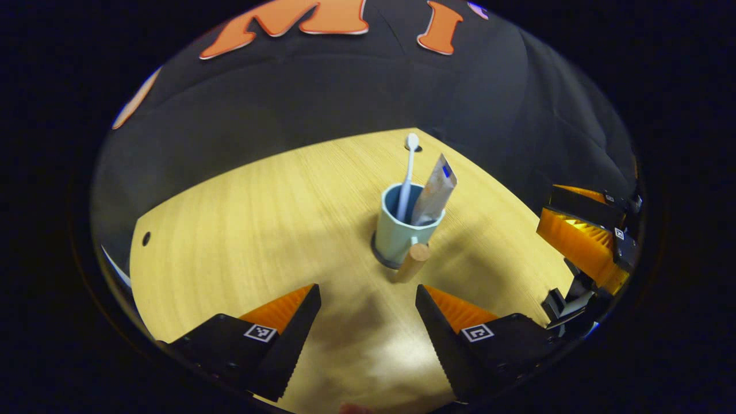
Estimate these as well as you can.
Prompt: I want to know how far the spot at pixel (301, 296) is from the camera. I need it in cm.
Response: 11.9

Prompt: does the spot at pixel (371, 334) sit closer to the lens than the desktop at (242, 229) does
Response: Yes.

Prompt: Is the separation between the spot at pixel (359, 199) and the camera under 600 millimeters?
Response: Yes.

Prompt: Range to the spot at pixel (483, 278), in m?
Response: 0.273

